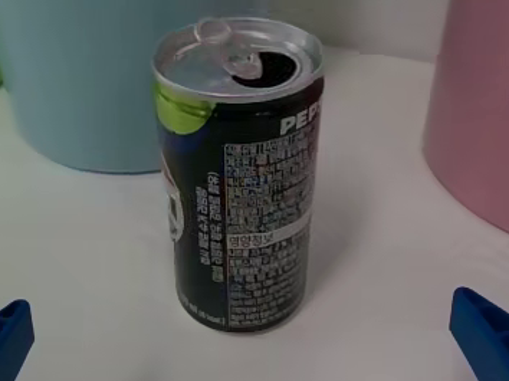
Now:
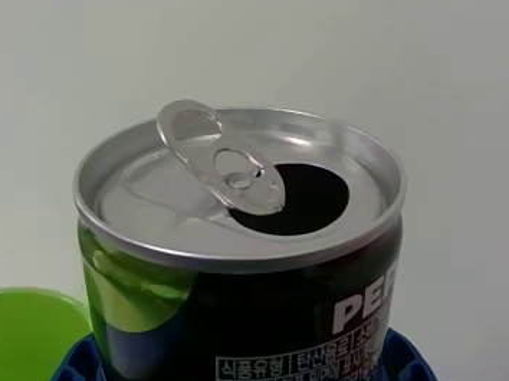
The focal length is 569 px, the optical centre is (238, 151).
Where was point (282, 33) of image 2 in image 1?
out of view
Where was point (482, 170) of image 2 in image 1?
out of view
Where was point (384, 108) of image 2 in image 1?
out of view
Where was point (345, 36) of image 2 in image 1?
out of view
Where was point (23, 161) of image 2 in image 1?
out of view
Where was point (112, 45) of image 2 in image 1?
out of view
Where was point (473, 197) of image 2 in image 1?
out of view
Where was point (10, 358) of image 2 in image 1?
out of view
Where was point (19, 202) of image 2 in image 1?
out of view
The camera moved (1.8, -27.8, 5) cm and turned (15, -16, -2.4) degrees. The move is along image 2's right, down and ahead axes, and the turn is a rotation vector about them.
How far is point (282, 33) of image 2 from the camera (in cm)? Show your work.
Match in image 1: out of view, so can't triangulate
Depth ~ 28.4 cm
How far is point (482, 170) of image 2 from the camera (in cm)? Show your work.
Match in image 1: out of view, so can't triangulate
Depth ~ 24.4 cm
